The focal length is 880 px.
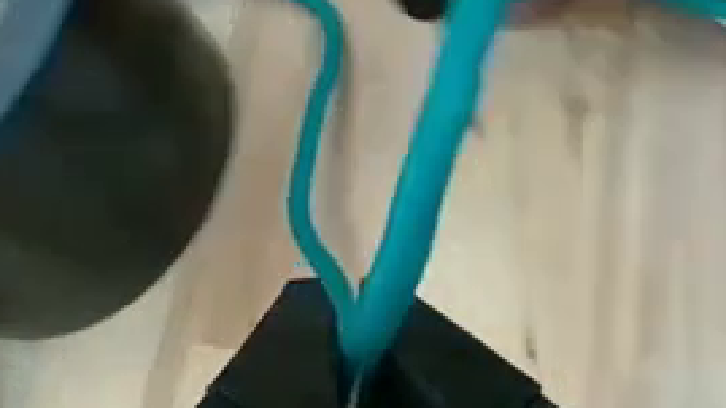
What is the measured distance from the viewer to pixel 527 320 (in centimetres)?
18.6

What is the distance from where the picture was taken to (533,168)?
7.77 inches

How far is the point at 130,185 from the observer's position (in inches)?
7.46

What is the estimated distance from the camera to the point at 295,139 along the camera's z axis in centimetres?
21.8

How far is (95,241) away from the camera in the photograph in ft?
0.631

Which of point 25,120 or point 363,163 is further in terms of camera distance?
point 363,163

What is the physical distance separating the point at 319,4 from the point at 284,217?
0.193 feet

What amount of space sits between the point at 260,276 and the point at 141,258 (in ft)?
0.094

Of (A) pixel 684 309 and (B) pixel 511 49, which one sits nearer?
(A) pixel 684 309

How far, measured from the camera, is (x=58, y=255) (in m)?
0.189

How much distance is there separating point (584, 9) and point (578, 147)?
0.114ft

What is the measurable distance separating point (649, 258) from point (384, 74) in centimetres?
7.5

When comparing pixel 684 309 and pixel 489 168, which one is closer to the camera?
pixel 684 309

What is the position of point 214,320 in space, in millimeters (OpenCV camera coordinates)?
(-36, 28, 206)

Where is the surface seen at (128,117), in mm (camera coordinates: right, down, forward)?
(-50, -18, 181)

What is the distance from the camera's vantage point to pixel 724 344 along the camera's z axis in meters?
0.174

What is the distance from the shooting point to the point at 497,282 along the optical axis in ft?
0.624

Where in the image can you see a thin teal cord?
[441,141]
